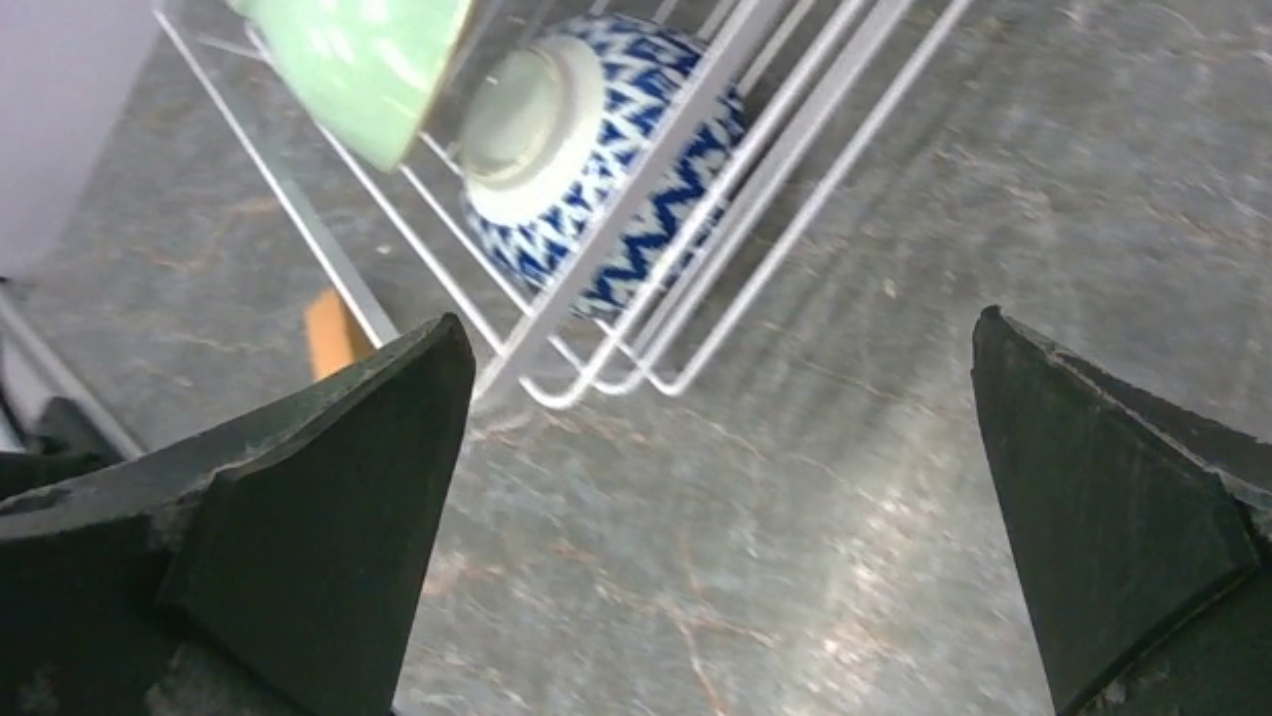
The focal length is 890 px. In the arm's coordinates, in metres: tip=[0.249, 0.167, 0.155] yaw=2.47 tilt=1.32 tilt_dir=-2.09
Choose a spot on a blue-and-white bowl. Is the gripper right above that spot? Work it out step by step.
Blue-and-white bowl: at (567, 109)
Where the gripper would land: (972, 448)
Gap right in the image ≈ -0.098 m
Gap up in the image ≈ 0.105 m
Image right, in the arm's axes = (cos(yaw), sin(yaw)) = (cos(2.47), sin(2.47)) = (-0.783, 0.622)
Image up, in the arm's axes = (-sin(yaw), cos(yaw)) = (-0.622, -0.783)
Move = gap right × image right + gap up × image up = -0.098 × (-0.783, 0.622) + 0.105 × (-0.622, -0.783) = (0.011, -0.143) m
Target = tip + move = (0.249, 0.167) + (0.011, -0.143) = (0.260, 0.024) m
Length of the move = √(0.011² + (-0.143)²) = 0.143 m
Lined up (within 0.02 m)? 0.143 ≥ 0.02, so no
